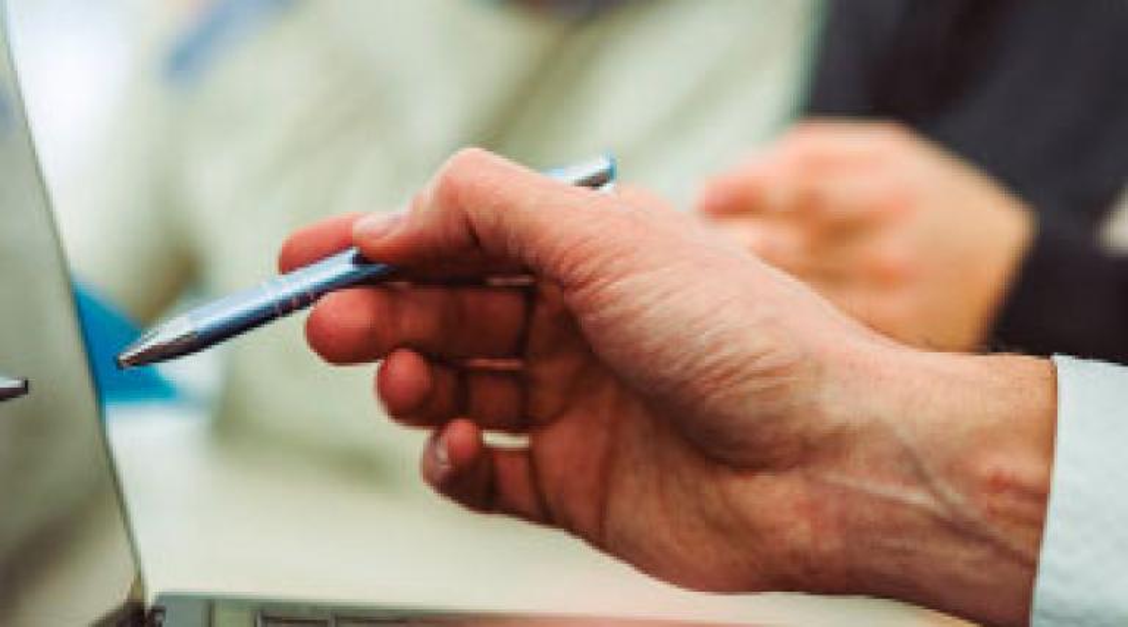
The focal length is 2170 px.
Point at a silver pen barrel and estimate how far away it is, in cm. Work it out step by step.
Location: (294, 292)
Edge pixels: (118, 363), (611, 165)
Apparent span = √((611 − 118)² + (363 − 165)²) = 531 px
Actual span ≈ 13.0 cm
Distance = focal length × actual span / apparent span = 2170 × 13.0 / 531 = 53.1 cm
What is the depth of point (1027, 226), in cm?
81.0
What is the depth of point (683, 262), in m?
0.56
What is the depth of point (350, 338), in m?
0.57
